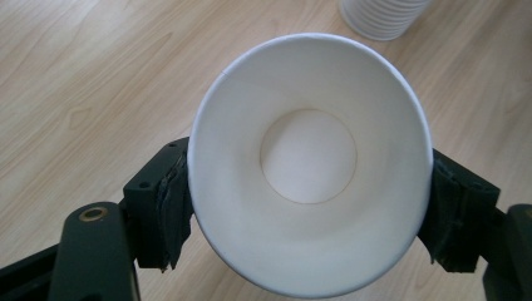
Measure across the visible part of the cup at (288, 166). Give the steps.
Physical size: about 7.5 cm
Endpoints: (188, 166), (430, 166)
Size in pixels = 430 - 188 = 242 px
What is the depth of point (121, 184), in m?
0.198
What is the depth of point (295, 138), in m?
0.131
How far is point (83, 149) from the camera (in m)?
0.202
